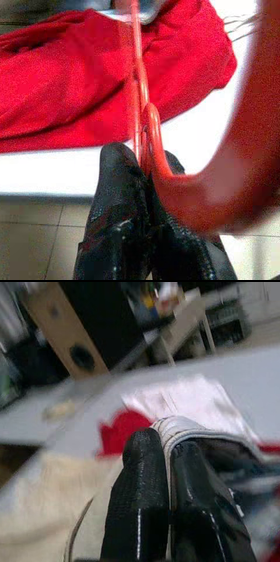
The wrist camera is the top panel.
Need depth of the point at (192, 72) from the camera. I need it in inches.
Around 7.8 inches
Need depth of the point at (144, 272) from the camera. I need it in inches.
Around 2.4 inches
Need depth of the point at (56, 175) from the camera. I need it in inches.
Around 6.3 inches
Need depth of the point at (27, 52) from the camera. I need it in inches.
Around 8.0 inches
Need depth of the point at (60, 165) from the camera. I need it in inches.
Around 6.5 inches
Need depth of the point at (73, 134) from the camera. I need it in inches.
Around 6.9 inches
